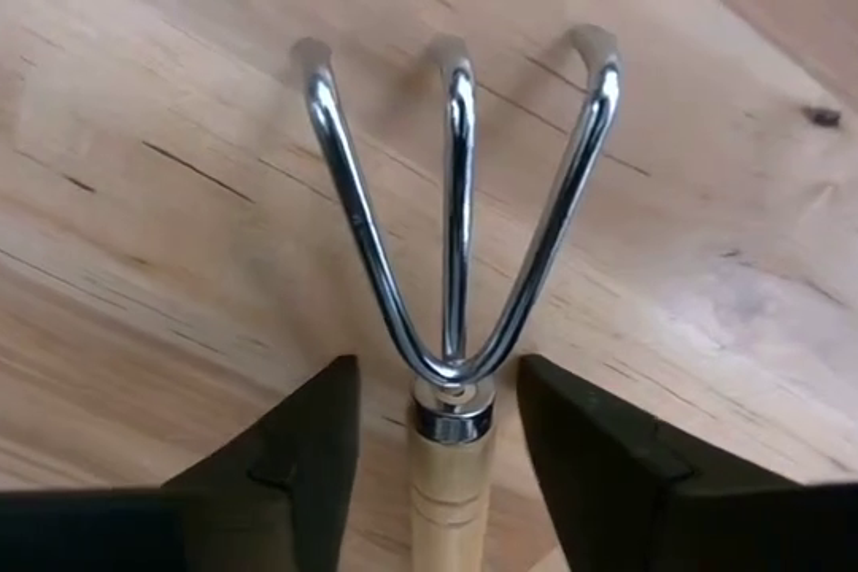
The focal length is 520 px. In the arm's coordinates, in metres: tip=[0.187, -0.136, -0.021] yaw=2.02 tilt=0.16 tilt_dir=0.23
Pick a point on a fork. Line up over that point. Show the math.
Fork: at (453, 302)
Where the gripper would land: (449, 372)
Error right in the image ≈ -0.001 m
Error up in the image ≈ 0.026 m
Image right, in the arm's axes = (cos(yaw), sin(yaw)) = (cos(2.02), sin(2.02)) = (-0.434, 0.901)
Image up, in the arm's axes = (-sin(yaw), cos(yaw)) = (-0.901, -0.434)
Move = error right × image right + error up × image up = -0.001 × (-0.434, 0.901) + 0.026 × (-0.901, -0.434) = (-0.023, -0.012) m
New position = tip + move = (0.187, -0.136) + (-0.023, -0.012) = (0.164, -0.148) m
Distance to move = √((-0.023)² + (-0.012)²) = 0.026 m
Lined up to begin with (within 0.02 m)? 0.026 ≥ 0.02, so no
